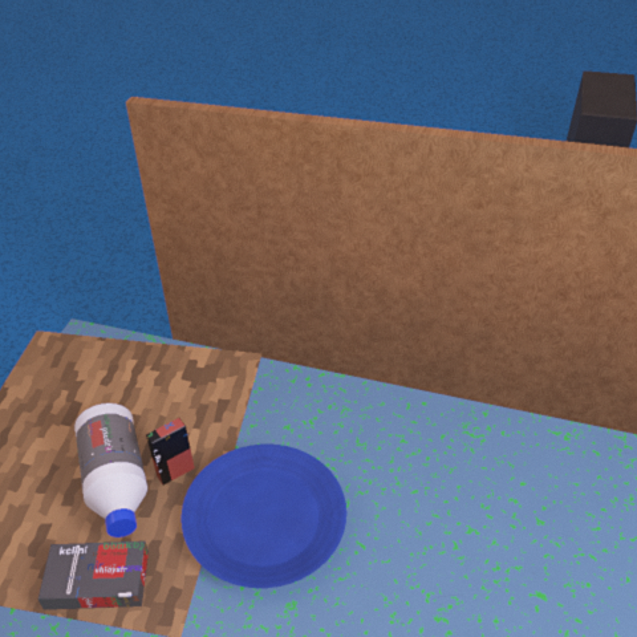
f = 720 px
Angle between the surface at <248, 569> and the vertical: 70°
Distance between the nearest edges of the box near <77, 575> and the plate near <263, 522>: 3.8 cm
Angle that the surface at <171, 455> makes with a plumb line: 0°
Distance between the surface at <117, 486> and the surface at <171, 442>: 7.2 cm
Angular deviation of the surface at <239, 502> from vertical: 90°
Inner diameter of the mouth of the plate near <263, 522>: 16.7 cm
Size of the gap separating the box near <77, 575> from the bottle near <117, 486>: 0.6 cm
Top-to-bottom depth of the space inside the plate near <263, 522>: 1.1 cm
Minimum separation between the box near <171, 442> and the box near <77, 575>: 8.1 cm
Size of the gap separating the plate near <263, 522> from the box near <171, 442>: 1.7 cm
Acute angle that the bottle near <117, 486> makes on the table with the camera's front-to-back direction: 19°
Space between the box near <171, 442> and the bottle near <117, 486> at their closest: 1.1 cm
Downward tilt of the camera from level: 42°
